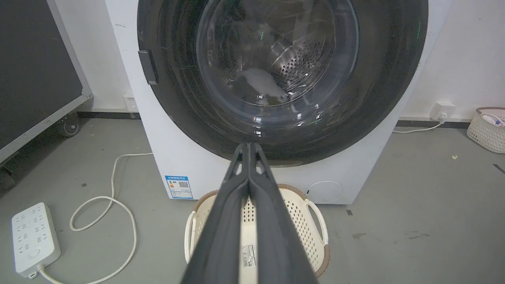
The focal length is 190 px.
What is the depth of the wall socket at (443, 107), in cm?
96.8
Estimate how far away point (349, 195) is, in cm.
60.4
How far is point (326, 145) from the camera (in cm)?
43.5
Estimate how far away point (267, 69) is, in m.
0.43
